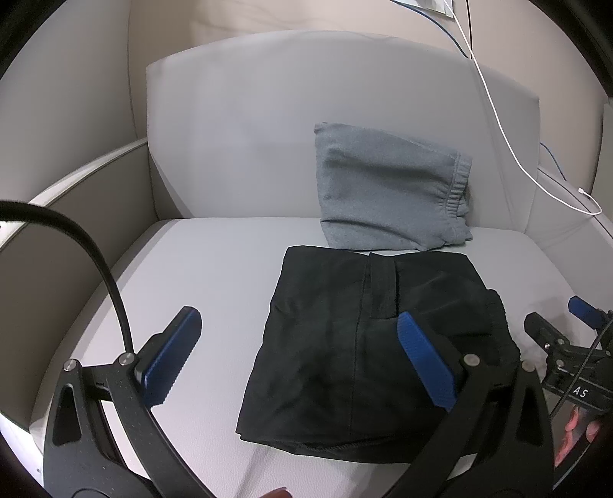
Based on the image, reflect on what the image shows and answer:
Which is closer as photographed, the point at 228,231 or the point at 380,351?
the point at 380,351

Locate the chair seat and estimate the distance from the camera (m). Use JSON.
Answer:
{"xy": [191, 268], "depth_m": 0.306}

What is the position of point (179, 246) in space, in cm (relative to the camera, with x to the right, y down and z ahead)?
(-20.7, -0.1, 34.8)

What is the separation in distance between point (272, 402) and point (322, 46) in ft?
1.673

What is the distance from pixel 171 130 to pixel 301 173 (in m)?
0.291

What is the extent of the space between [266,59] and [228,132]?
15.9cm

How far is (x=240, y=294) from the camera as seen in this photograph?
0.892ft

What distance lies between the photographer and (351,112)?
1.178 feet

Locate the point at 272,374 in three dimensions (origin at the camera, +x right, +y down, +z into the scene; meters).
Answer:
(-0.026, 0.103, 0.170)

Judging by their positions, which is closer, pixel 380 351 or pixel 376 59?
pixel 380 351

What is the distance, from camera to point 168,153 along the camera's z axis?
15.85 inches

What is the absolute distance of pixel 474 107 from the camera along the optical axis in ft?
1.054

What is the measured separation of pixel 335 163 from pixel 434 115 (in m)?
0.233

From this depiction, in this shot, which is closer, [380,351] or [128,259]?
[380,351]

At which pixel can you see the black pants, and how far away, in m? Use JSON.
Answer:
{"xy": [367, 344], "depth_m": 0.192}

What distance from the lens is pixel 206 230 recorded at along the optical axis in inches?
15.40

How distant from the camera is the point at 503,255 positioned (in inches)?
12.83

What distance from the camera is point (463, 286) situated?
23.7 cm

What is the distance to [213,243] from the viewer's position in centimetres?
35.8
